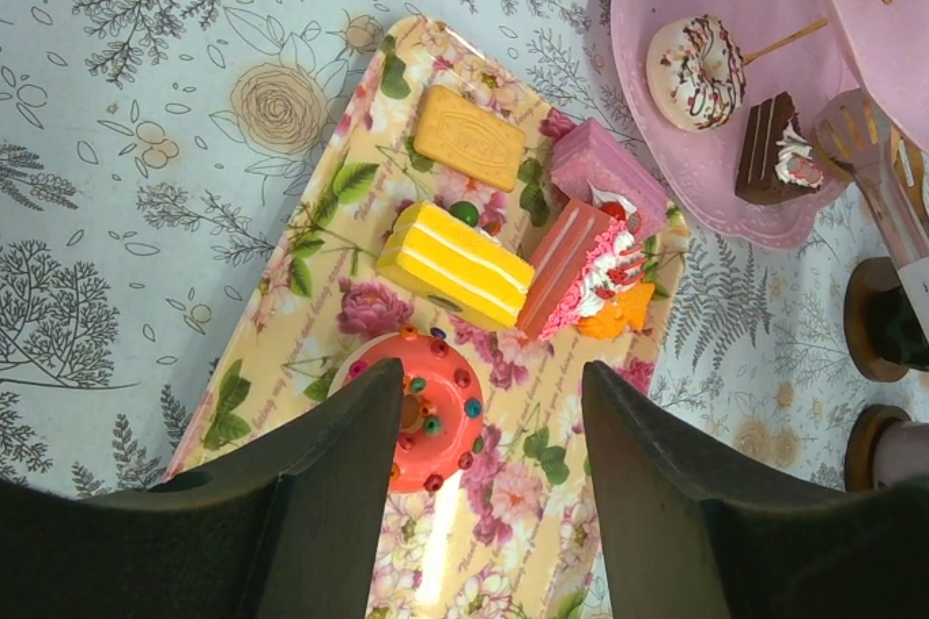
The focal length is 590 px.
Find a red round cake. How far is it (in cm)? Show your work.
Pixel: (441, 422)
Edge pixels: (386, 336), (452, 472)
Span in pixels = √((452 − 386)² + (472 − 336)²) = 151 px
True span ≈ 6.3 cm
Distance from the camera = focal length × true span / span in pixels = 590 × 6.3 / 151 = 24.6 cm
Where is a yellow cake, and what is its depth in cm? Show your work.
Pixel: (441, 259)
Edge pixels: (393, 232), (525, 301)
Span in pixels = √((525 − 393)² + (301 − 232)²) = 149 px
True span ≈ 6.7 cm
Distance from the camera = focal length × true span / span in pixels = 590 × 6.7 / 149 = 26.5 cm
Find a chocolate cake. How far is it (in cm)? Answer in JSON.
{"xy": [777, 176], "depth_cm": 38.0}
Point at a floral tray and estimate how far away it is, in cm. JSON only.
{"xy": [488, 543], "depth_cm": 28.9}
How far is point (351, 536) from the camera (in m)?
0.104
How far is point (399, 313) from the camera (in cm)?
26.8
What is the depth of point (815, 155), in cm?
38.9
